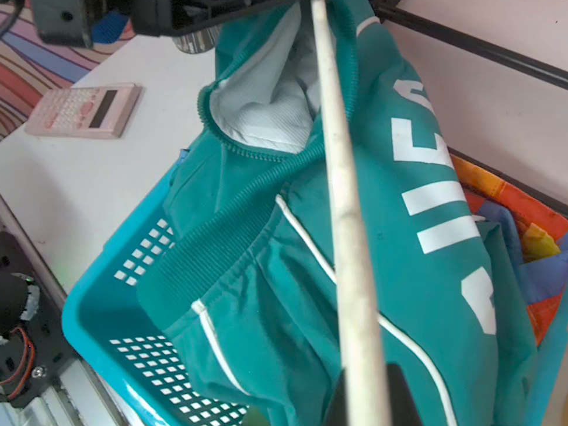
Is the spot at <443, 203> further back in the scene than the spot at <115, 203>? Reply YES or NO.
NO
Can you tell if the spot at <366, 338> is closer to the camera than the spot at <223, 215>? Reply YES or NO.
YES
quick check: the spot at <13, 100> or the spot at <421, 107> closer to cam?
spot at <421, 107>
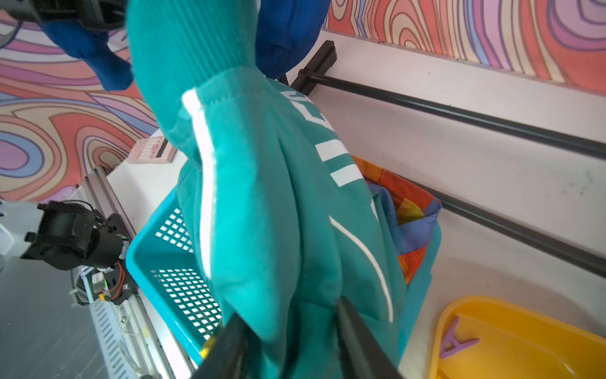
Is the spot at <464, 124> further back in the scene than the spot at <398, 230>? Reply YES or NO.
YES
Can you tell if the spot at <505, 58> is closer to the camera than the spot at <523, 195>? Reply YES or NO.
NO
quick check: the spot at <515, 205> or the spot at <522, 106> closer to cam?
spot at <515, 205>
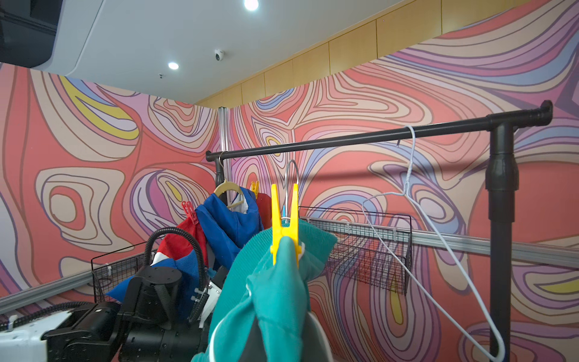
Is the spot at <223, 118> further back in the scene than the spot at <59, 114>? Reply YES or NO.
YES
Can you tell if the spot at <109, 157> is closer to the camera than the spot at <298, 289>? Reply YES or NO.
NO
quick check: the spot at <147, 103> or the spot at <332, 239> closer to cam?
spot at <332, 239>
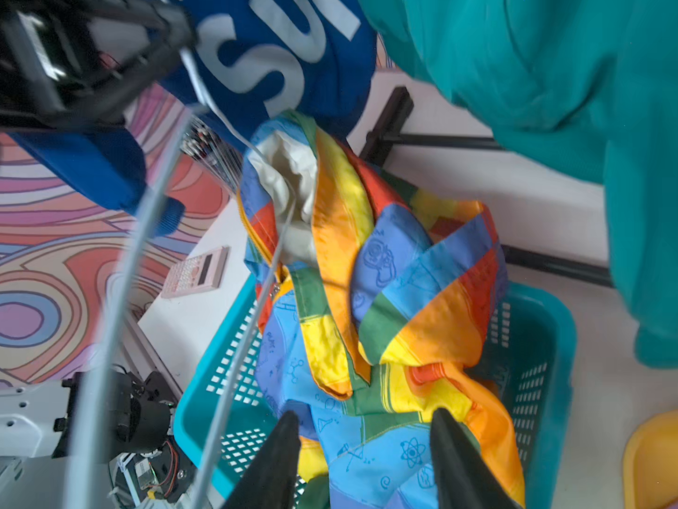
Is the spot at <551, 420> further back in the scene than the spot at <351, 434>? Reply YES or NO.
NO
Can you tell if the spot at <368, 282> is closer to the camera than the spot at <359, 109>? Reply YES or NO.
YES
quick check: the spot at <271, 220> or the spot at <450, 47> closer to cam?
spot at <450, 47>
